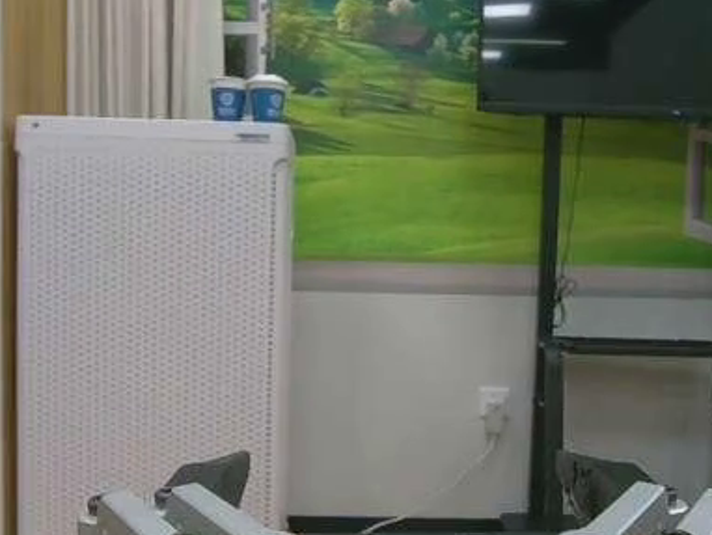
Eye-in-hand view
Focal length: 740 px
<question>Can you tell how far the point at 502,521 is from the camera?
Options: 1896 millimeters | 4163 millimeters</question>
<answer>1896 millimeters</answer>
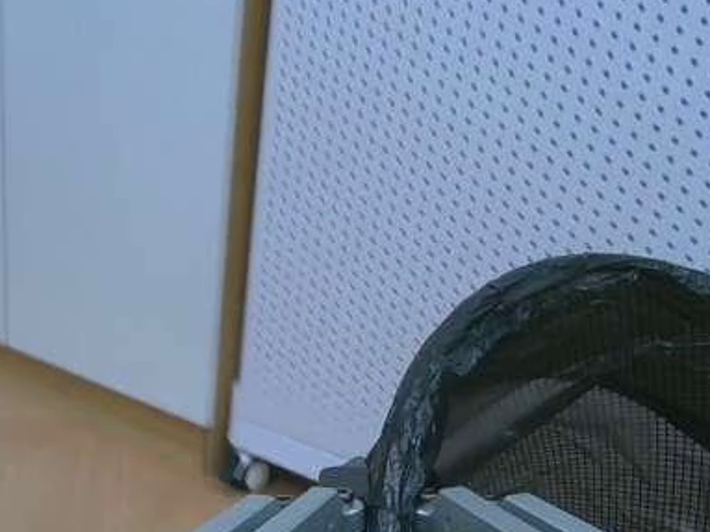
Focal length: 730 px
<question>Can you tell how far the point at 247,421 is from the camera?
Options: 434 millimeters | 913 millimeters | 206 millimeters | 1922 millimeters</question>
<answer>913 millimeters</answer>
